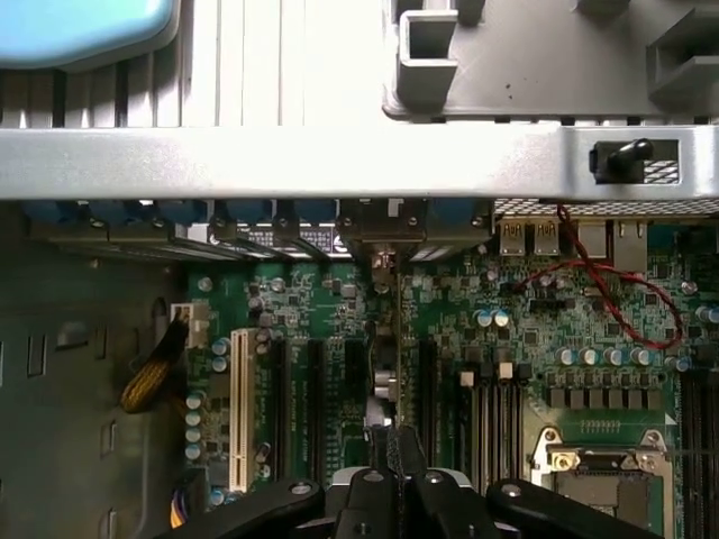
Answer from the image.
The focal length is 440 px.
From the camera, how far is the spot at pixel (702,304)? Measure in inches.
About 9.6 in
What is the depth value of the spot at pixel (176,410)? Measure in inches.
About 9.8 in
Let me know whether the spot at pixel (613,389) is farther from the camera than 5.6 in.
Yes
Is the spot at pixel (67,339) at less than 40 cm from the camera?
Yes
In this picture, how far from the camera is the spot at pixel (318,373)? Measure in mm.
About 241 mm
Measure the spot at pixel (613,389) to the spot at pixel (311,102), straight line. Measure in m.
About 0.239 m
